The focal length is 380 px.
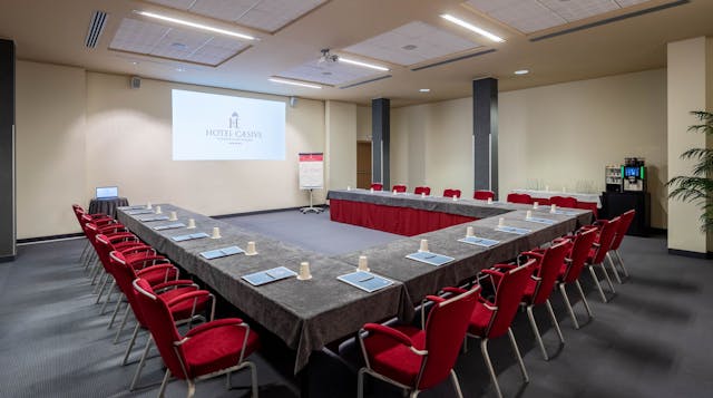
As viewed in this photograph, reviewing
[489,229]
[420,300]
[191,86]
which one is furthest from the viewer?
[191,86]

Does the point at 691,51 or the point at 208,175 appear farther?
the point at 208,175

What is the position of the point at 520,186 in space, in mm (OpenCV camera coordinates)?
(4110, -307, 9484)

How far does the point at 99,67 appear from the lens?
699 cm

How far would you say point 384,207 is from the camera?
7492 mm

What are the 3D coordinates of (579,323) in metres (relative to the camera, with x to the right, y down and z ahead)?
(1.96, 1.10, 3.33)

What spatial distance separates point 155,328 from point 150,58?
5988mm

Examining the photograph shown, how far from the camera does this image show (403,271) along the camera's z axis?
8.16 ft

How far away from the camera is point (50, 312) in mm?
3676

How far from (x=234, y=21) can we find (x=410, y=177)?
27.5ft

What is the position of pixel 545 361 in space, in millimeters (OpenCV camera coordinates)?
(1341, 1155, 2693)

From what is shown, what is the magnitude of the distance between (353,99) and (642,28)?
709 centimetres

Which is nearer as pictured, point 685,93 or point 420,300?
point 420,300

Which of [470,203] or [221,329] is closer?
[221,329]

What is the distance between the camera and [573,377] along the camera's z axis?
2512 millimetres

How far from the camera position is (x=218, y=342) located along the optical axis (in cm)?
205

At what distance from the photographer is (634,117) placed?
7.55m

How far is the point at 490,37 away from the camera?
5.27 m

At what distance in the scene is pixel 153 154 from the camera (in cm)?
816

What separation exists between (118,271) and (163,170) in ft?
21.6

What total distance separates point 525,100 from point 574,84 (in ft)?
3.67

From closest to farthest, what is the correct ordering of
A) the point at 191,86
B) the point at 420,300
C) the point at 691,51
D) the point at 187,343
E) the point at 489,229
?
the point at 187,343 → the point at 420,300 → the point at 489,229 → the point at 691,51 → the point at 191,86

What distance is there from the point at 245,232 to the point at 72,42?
4.33m
